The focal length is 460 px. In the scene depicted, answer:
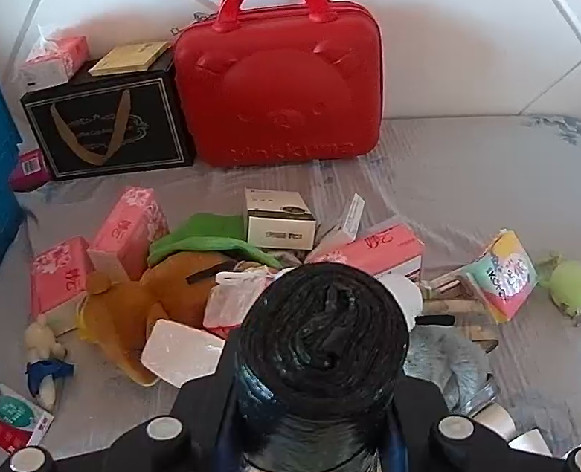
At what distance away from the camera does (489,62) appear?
2.420ft

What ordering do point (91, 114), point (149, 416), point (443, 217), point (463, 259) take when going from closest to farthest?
1. point (149, 416)
2. point (463, 259)
3. point (443, 217)
4. point (91, 114)

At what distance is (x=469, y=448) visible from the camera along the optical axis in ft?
0.232

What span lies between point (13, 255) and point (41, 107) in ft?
0.822

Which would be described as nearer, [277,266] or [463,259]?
[277,266]

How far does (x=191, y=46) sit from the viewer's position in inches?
23.20

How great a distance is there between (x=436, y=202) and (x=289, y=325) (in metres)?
0.601

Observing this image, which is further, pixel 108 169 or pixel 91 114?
pixel 108 169

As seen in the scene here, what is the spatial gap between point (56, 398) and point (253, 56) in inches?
19.94

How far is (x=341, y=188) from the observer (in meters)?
0.683

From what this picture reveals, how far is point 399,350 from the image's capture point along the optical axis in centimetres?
8.2

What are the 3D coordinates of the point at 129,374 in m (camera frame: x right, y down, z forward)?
(-0.163, 0.140, 0.427)

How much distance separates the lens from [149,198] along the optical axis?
575 mm

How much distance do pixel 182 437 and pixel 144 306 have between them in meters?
0.383

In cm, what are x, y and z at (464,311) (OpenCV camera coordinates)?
(17.4, 7.7, 42.9)

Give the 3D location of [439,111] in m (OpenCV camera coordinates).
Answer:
(0.285, -0.238, 0.820)

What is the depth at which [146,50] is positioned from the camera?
67.9 cm

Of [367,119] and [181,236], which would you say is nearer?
[181,236]

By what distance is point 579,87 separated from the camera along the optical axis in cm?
75.6

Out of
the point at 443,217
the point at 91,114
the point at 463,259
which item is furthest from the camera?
the point at 91,114

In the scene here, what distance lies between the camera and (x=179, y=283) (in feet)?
1.468

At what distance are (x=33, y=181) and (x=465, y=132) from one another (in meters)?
0.801

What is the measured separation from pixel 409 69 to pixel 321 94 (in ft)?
0.803
